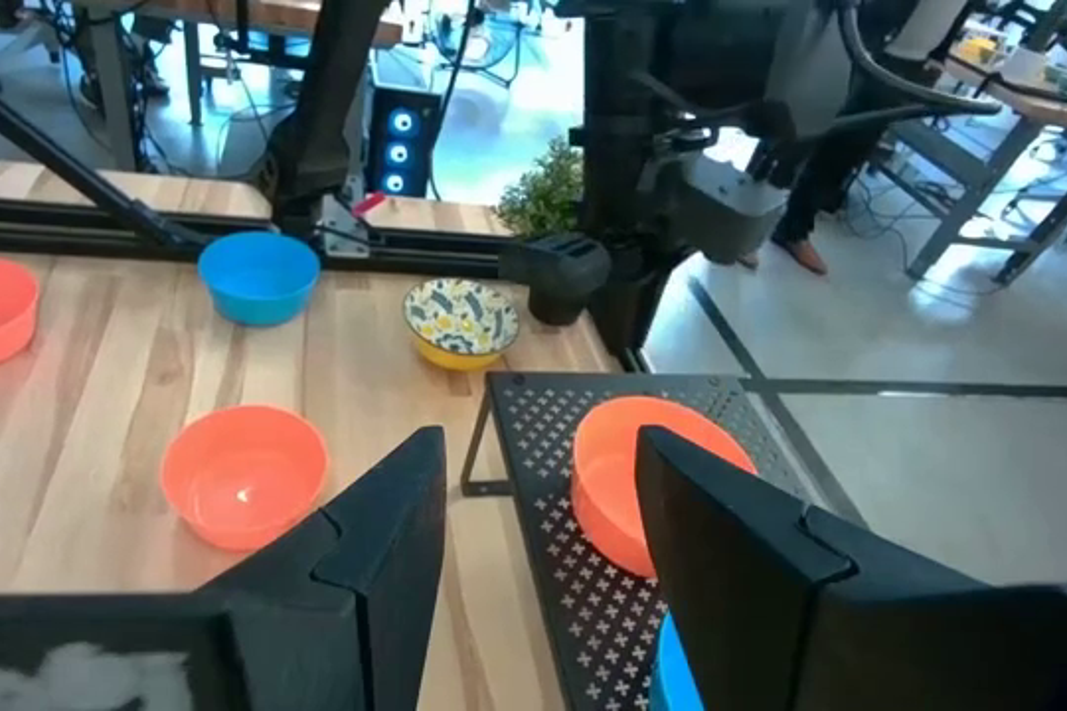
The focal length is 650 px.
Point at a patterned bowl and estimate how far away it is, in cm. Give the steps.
Position in the image: (461, 315)
Opposite edges: (408, 324), (518, 324)
Apparent size = 518 - 408 = 110 px
Real size ~ 11.6 cm
Depth = focal length * real size / apparent size = 650 * 11.6 / 110 = 68.5 cm
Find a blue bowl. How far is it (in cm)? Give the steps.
Position in the image: (257, 265)
Opposite edges: (202, 279), (317, 279)
Apparent size = 317 - 202 = 115 px
Real size ~ 11.4 cm
Depth = focal length * real size / apparent size = 650 * 11.4 / 115 = 64.4 cm
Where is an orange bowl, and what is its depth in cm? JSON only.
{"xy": [605, 443], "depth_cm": 38.0}
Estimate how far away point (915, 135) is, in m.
3.324
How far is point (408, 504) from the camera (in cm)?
7.6
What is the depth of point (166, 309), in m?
0.656
